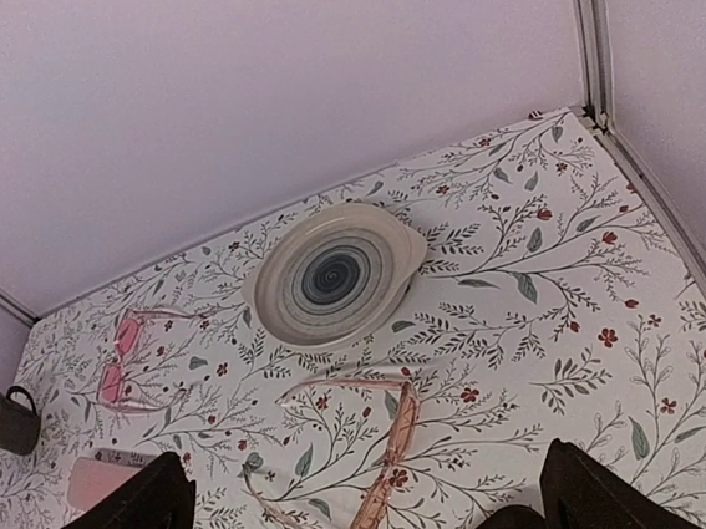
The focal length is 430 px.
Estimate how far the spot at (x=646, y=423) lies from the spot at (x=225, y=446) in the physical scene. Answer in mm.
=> 387 mm.
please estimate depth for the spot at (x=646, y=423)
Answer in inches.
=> 10.0 in.
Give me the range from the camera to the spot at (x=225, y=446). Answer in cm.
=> 39.7 cm.
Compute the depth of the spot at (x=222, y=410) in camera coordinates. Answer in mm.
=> 428 mm.
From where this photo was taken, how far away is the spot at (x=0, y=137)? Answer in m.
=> 0.465 m.
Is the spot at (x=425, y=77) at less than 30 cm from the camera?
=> Nope.
